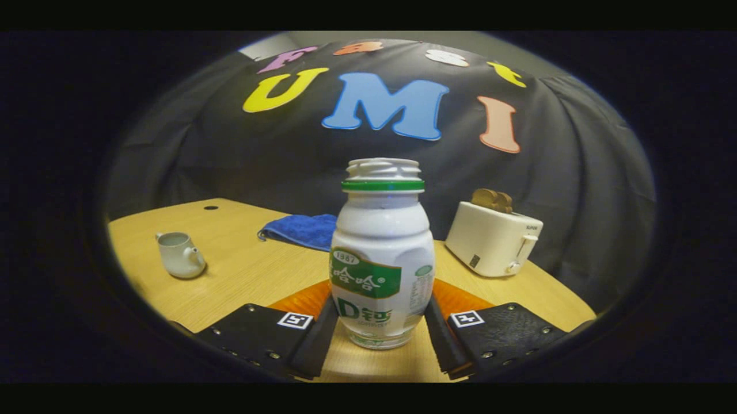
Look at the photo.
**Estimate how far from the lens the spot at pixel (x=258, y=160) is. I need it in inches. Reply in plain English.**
Seen from the camera, the spot at pixel (x=258, y=160) lies at a depth of 19 inches.

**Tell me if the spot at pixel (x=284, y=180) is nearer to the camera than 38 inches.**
yes

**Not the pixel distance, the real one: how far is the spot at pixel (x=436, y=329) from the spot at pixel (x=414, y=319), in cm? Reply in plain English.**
A straight line from the spot at pixel (x=436, y=329) to the spot at pixel (x=414, y=319) would be 3 centimeters long.

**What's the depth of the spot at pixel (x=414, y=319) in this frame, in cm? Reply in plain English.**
The distance between the lens and the spot at pixel (x=414, y=319) is 10 centimeters.

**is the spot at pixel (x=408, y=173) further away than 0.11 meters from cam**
no

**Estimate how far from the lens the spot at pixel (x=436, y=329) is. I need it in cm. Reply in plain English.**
The spot at pixel (x=436, y=329) is at a depth of 7 centimeters.

